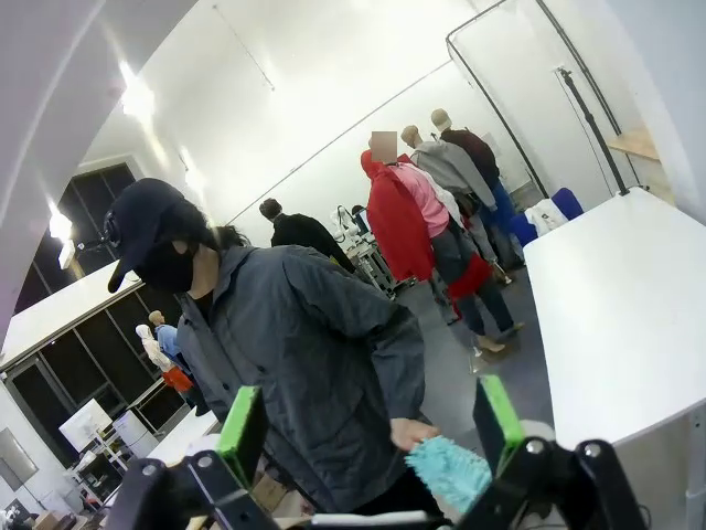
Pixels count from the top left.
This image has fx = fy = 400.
(1) Give me the depth of the spot at [383, 321]. Report lengths in meters. Number only.
Solution: 0.79
(2) Kindly provide the distance between the spot at [383, 321] and the spot at [265, 175]. Report lengths in meters. Number only.
Solution: 5.02
(3) How far is the spot at [265, 175] from where the picture was taken? Report lengths in meters. Number only.
Solution: 5.39
(4) Let me check the distance from the spot at [270, 171] to the spot at [20, 144]. Report lengths in meters. Number only.
Solution: 3.85
(5) Please tell me whether the spot at [546, 398] or the spot at [270, 171] is farther from the camera.
Solution: spot at [270, 171]
(6) Quick check: how far is the spot at [402, 94] from the spot at [56, 197]? Report lengths in meters. Number only.
Solution: 3.86
(7) Please verify whether the lens is less than 2 m from the spot at [402, 94]. Yes or no?
Solution: no
